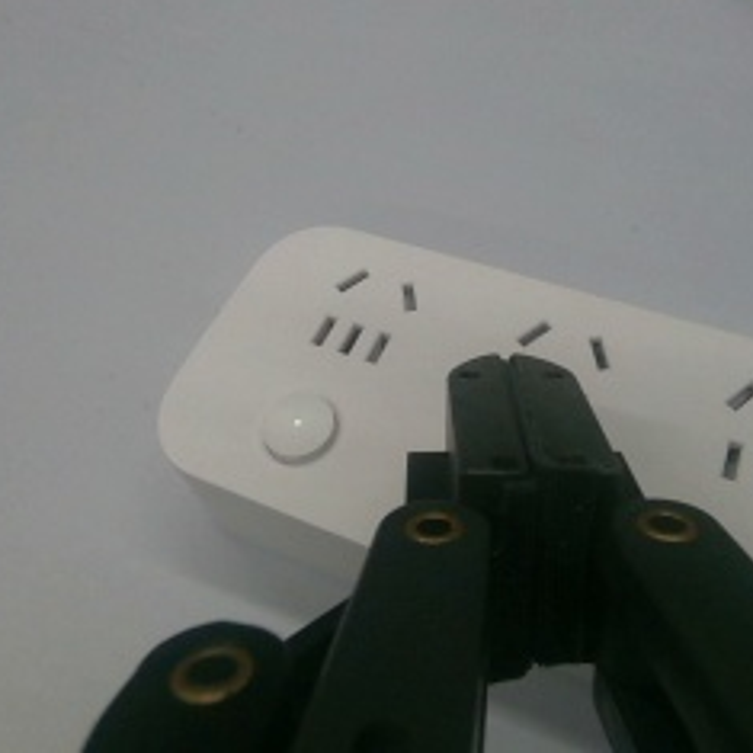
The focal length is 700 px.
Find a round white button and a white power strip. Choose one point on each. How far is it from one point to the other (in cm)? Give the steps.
Round white button: at (296, 427), depth ~ 13.5 cm
White power strip: at (645, 418), depth ~ 13.4 cm
Offset across the image ~ 6.7 cm
Depth offset = 13.5 - 13.4 = 0.1 cm
Total distance = sqrt(offset across the image**2 + depth offset**2) = sqrt(6.7**2 + 0.1**2) = 6.7 cm
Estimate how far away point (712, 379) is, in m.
0.14
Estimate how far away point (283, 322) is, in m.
0.15
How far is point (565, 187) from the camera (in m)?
0.21
